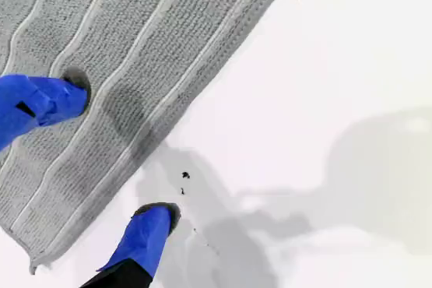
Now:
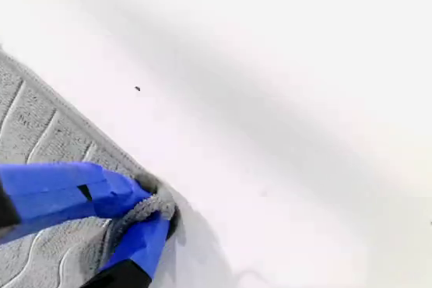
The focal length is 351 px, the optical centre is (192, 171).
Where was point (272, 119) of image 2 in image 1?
out of view
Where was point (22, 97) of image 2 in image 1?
out of view
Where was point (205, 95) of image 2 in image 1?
out of view
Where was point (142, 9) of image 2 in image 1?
out of view
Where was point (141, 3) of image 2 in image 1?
out of view
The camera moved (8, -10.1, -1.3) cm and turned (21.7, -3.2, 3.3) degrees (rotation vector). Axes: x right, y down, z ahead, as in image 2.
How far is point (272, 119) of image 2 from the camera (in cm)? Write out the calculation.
Same point in image 1: out of view, so can't triangulate
Depth by eye ~ 12.3 cm
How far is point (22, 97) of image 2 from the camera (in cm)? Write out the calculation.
Same point in image 1: out of view, so can't triangulate
Depth by eye ~ 16.6 cm
